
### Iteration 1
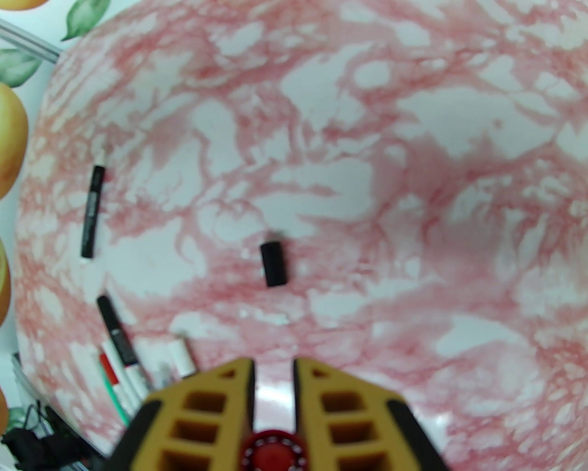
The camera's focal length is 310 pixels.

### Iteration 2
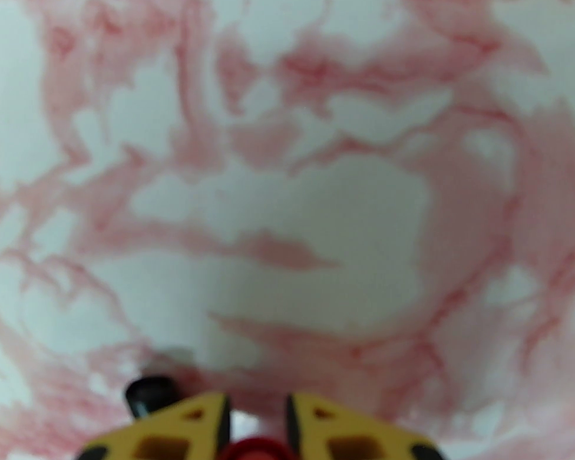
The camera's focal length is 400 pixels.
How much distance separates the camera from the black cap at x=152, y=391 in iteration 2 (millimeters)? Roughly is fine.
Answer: Approximately 92mm.
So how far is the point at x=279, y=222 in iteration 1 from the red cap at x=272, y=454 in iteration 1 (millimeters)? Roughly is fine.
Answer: The distance is about 171mm.
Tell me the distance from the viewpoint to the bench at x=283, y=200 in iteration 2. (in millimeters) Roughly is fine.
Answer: 92mm or so.
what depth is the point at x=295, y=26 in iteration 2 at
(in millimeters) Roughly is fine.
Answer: Depth: 86mm.
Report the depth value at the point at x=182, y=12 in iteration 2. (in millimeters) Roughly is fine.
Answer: The depth is 88mm.
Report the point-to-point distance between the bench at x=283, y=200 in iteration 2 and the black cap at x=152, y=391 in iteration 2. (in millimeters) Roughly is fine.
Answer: Looks like 60mm.
